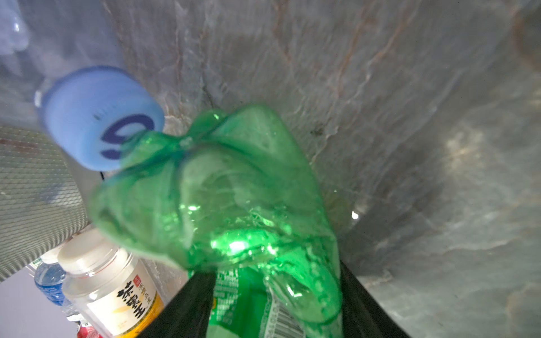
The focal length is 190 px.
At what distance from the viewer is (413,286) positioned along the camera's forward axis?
0.08 m

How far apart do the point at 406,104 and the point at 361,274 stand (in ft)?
0.25

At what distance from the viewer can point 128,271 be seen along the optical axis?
0.19 m

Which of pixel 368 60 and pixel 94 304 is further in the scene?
pixel 94 304

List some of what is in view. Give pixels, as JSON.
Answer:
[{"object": "crushed green bottle", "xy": [234, 204]}]

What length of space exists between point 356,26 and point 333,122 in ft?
0.09

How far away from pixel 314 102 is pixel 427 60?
32 mm

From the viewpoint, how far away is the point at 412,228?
0.07 m

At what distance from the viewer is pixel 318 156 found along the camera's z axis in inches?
2.93

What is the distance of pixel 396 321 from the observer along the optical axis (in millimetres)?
95

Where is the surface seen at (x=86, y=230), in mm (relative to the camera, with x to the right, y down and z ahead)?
(-188, 64, 190)

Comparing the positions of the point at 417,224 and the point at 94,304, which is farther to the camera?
the point at 94,304

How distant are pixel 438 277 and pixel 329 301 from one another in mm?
47

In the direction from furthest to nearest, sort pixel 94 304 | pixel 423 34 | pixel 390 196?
pixel 94 304 > pixel 390 196 > pixel 423 34

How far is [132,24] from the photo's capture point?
3.34 inches

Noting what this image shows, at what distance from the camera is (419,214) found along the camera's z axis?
0.07 meters

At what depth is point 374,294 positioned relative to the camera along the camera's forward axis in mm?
94

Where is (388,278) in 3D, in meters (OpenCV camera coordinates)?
(0.052, 0.049, 0.086)
